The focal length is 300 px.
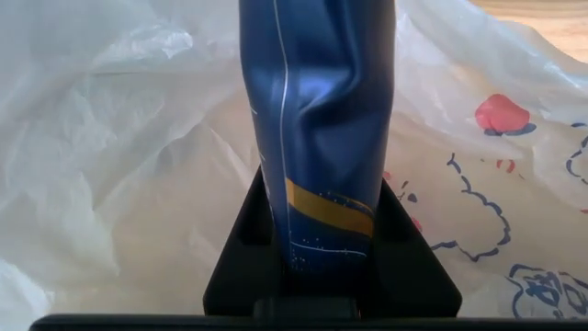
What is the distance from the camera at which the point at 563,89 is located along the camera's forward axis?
14.8cm

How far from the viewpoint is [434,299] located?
64 millimetres

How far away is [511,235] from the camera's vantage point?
17.7 cm

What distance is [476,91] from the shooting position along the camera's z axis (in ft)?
0.56

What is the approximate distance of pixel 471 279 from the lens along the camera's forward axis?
15.8cm

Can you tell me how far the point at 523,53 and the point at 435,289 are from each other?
0.471 feet

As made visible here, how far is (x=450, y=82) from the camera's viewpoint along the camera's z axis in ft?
0.56

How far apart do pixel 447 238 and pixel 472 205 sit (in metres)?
0.03

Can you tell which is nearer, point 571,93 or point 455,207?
point 571,93

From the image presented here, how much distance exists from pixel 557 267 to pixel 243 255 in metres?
0.17

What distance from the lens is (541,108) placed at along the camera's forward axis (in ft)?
0.52

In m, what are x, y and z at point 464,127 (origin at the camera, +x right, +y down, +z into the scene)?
(0.108, -0.023, 0.188)

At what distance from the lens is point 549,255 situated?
0.16 m

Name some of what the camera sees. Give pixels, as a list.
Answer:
- pouch (317, 119)

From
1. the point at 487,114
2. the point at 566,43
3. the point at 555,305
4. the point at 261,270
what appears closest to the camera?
the point at 261,270

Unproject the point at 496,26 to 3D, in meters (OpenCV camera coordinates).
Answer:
(0.100, -0.068, 0.146)

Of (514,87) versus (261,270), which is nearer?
(261,270)
